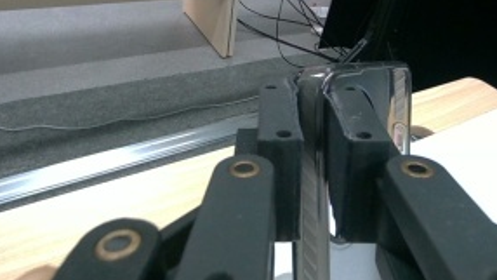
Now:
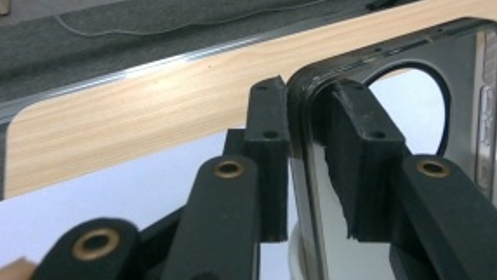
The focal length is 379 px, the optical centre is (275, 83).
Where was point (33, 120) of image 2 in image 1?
out of view
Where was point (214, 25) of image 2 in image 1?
[145, 120]
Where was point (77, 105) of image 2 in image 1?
out of view
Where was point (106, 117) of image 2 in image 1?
[23, 238]
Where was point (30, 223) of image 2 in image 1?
out of view
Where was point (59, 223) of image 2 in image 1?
out of view
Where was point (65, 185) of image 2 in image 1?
out of view
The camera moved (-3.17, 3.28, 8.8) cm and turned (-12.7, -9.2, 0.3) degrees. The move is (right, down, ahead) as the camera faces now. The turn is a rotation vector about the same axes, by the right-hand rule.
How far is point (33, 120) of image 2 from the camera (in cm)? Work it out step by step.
In image 1: out of view, so can't triangulate
Depth by eye ≈ 30.4 cm
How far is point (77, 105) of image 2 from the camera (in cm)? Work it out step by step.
In image 1: out of view, so can't triangulate
Depth by eye ≈ 31.6 cm
